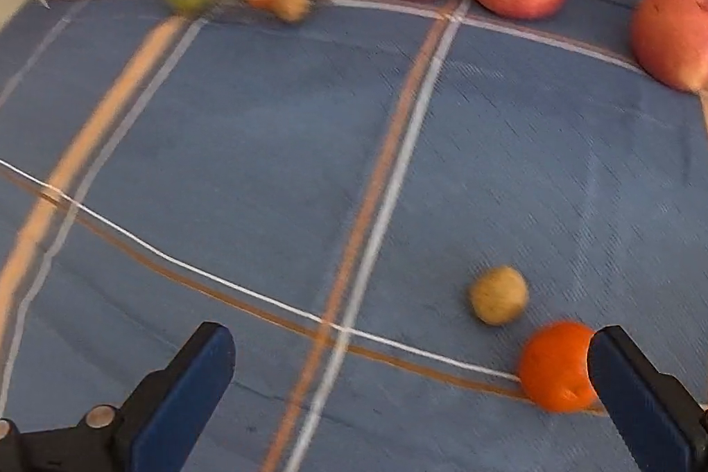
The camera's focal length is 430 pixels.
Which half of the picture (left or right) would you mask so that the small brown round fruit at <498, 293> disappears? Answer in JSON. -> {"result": "right"}
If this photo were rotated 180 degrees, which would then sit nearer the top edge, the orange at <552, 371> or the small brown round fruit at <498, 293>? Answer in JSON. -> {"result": "the orange"}
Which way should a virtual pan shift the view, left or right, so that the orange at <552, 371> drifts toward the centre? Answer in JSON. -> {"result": "right"}
